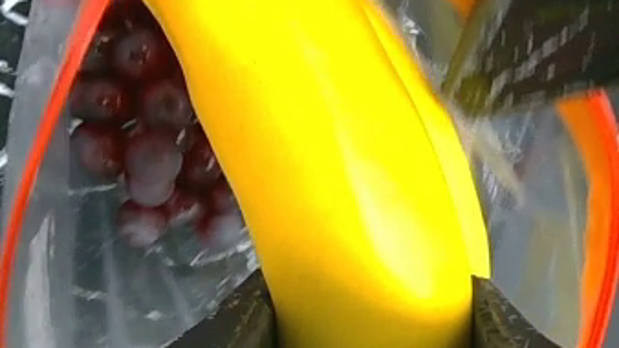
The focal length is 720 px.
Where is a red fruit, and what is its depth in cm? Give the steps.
Pixel: (101, 99)
Edge pixels: (98, 121), (103, 78)
Span in pixels = √((103 − 98)² + (121 − 78)²) = 43 px
True span ≈ 1.9 cm
Distance from the camera = focal length × true span / span in pixels = 720 × 1.9 / 43 = 31.8 cm
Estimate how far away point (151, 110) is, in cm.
30.6
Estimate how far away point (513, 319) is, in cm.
11.0
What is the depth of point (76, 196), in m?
0.332
